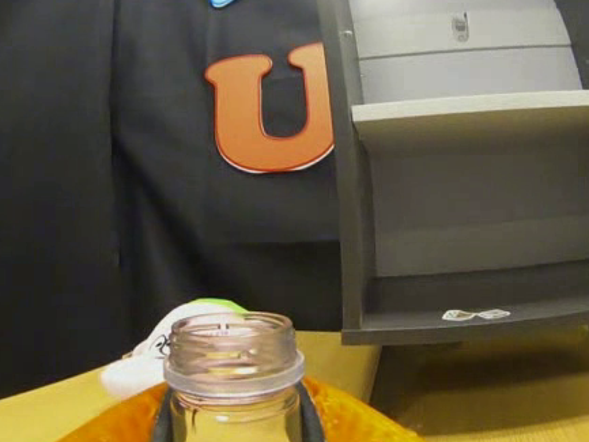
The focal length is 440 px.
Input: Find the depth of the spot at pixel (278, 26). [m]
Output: 0.819 m.
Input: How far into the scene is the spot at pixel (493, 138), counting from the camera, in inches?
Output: 17.0 in.
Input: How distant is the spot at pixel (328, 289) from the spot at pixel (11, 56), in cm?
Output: 82.1 cm.
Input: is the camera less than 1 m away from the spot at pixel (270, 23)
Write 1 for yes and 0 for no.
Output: 1
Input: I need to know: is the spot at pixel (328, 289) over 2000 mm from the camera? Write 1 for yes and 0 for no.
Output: 0
